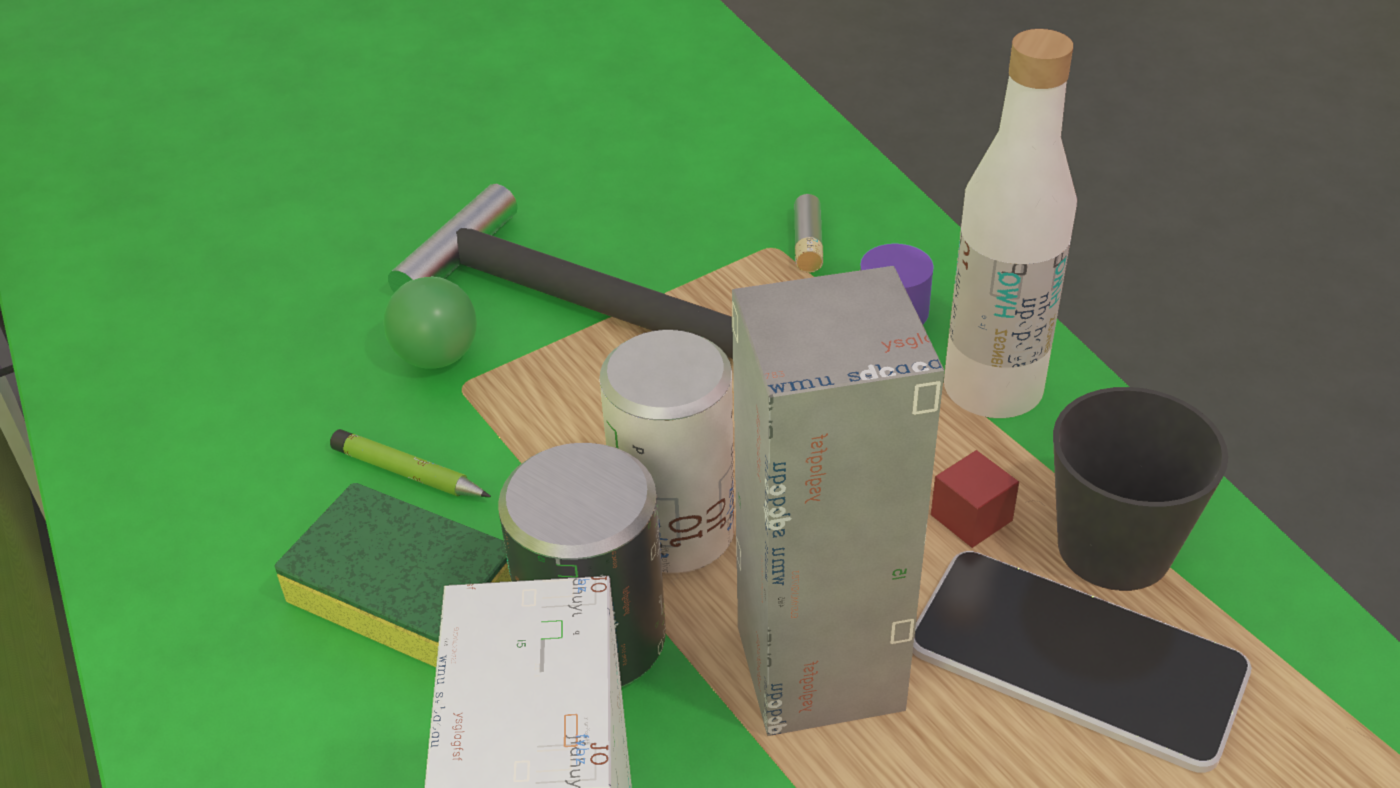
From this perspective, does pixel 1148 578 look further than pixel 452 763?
Yes

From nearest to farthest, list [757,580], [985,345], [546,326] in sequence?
[757,580]
[985,345]
[546,326]

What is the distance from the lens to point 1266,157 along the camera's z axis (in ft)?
7.38

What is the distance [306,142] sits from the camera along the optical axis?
44.02 inches

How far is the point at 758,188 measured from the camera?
1.06 meters

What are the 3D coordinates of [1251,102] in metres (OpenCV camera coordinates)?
(0.885, -0.468, 2.364)

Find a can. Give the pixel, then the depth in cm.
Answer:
[677,437], 72.0 cm

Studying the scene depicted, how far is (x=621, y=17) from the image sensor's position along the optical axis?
4.094ft

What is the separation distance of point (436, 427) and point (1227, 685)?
1.519ft

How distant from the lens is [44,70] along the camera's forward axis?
1209 mm

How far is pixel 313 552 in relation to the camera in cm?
77.3

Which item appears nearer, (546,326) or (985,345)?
(985,345)

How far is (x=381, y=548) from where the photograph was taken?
773 mm

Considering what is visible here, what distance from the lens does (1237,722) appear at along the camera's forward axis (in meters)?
0.71

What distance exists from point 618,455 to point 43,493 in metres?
0.37

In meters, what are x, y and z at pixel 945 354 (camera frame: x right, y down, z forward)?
(0.153, -0.025, 0.919)

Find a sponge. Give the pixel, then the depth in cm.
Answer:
(387,568), 76.3 cm

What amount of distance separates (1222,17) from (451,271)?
200.1 centimetres

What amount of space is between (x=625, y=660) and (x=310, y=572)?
174mm
